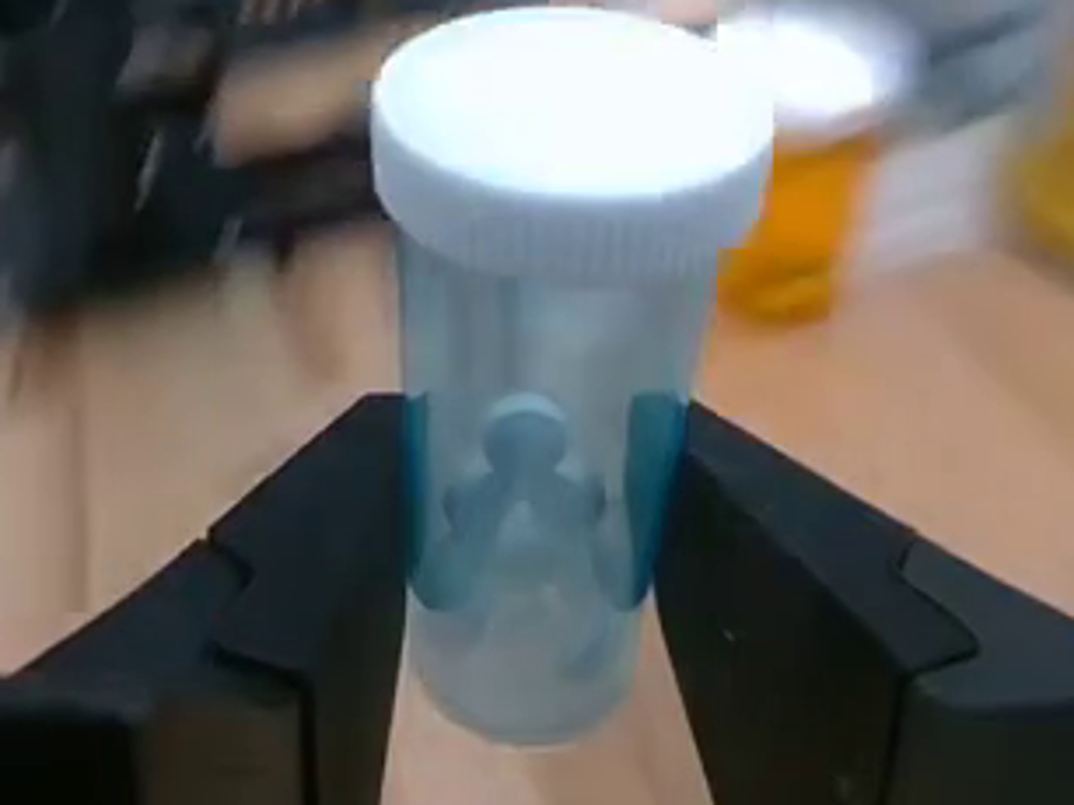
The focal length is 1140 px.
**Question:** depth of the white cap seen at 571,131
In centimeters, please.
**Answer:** 7.9

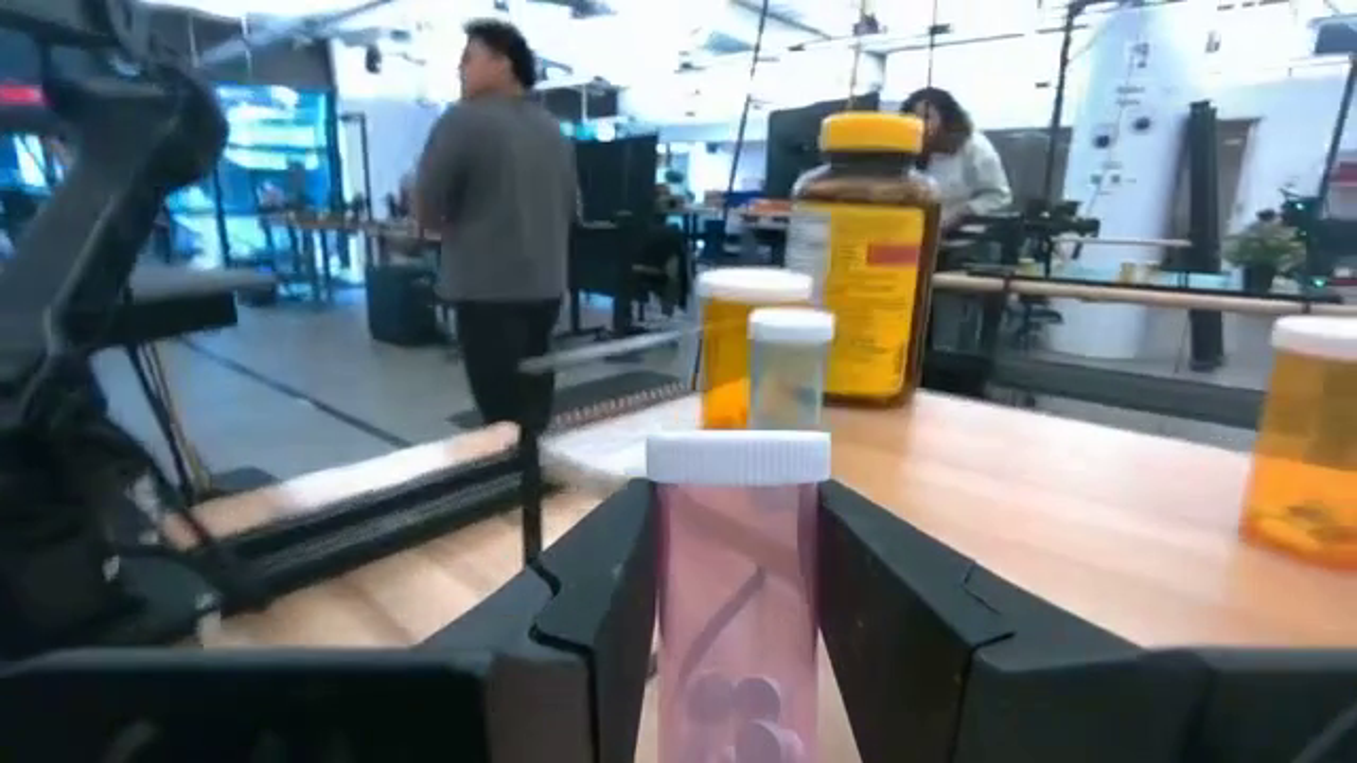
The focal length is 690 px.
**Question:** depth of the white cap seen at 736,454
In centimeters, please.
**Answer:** 9.9

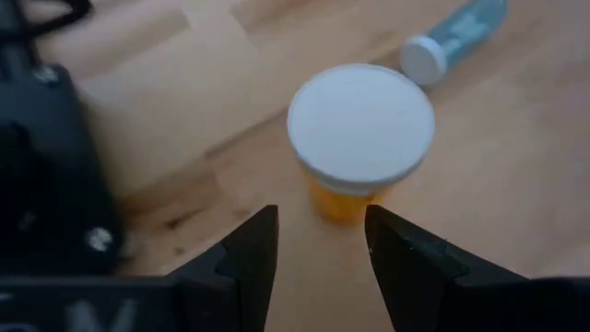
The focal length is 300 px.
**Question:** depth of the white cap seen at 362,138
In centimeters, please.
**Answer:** 9.5

